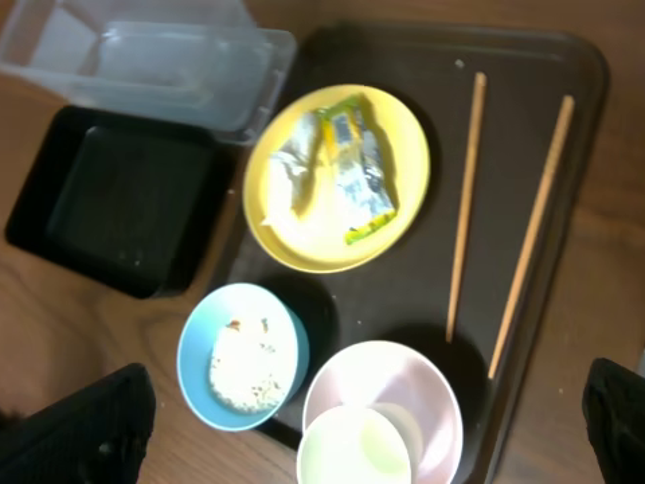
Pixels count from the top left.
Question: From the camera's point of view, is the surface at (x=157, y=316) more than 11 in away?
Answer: yes

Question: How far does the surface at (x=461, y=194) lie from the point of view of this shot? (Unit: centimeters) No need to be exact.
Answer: about 37 cm

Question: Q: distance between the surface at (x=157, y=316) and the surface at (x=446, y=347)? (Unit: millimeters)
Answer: about 304 mm

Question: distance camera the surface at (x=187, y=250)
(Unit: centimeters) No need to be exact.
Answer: about 45 cm

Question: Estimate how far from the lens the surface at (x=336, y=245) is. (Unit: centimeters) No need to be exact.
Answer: about 41 cm

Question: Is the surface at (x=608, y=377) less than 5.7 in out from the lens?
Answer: yes

